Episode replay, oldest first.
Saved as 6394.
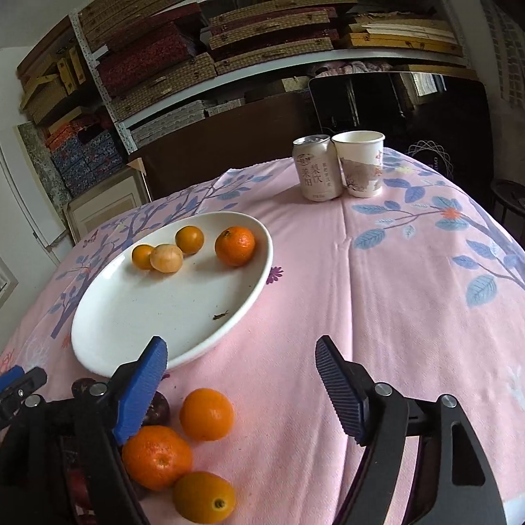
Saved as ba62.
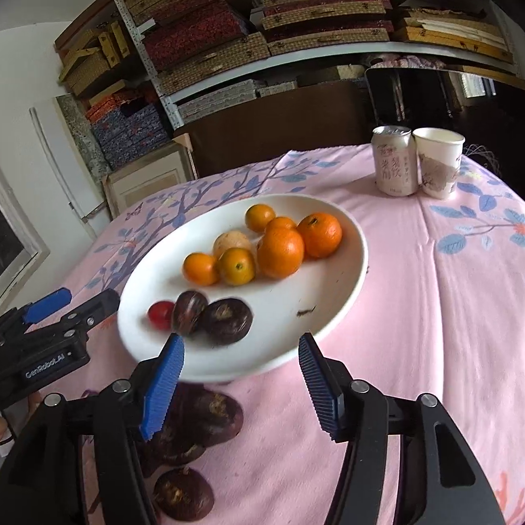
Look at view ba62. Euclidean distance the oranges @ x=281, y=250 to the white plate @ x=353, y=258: 6.3 cm
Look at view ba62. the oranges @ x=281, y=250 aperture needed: 4.1 cm
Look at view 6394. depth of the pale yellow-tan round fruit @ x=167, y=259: 29.1 cm
